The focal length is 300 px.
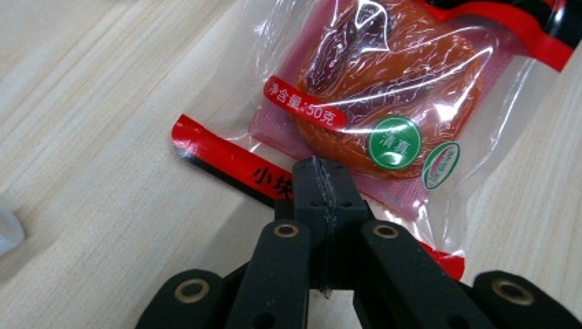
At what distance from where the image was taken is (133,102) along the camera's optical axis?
0.387ft

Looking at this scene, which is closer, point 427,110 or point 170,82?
point 427,110

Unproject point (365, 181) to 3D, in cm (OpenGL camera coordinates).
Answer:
(2.4, -0.5, -9.8)

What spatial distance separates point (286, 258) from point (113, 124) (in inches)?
3.73

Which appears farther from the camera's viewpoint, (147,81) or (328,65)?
(147,81)

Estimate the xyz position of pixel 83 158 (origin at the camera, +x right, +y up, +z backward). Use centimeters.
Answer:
(-7.8, 0.2, -11.0)

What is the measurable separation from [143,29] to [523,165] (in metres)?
0.178

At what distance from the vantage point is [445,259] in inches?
4.43

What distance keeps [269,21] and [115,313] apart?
131 millimetres

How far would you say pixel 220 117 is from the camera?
12.1cm

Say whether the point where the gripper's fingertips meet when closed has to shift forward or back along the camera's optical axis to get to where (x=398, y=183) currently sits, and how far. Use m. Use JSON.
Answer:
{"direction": "back", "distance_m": 0.019}

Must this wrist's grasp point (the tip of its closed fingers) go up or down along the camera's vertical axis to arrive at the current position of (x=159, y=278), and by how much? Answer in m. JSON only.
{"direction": "down", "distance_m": 0.032}

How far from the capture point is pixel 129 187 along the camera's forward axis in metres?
0.110

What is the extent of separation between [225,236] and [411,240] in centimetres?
6.9

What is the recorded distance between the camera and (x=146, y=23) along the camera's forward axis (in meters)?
0.127

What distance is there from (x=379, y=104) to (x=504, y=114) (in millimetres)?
74

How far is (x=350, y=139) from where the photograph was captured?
10.0cm

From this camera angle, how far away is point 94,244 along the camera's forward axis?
0.339 ft

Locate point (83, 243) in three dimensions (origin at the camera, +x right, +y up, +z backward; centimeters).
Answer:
(-7.3, -2.7, -10.3)

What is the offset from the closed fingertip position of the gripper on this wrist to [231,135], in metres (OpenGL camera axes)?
(-0.034, 0.019, -0.006)

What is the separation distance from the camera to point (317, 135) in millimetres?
95

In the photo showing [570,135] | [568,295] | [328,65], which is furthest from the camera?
[570,135]

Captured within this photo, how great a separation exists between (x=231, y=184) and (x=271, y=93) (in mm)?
38

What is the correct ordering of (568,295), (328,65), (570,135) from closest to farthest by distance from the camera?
1. (328,65)
2. (568,295)
3. (570,135)

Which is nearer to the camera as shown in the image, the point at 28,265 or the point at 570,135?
the point at 28,265

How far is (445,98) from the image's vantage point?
0.332 feet

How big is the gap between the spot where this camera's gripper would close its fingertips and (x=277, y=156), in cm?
1.8
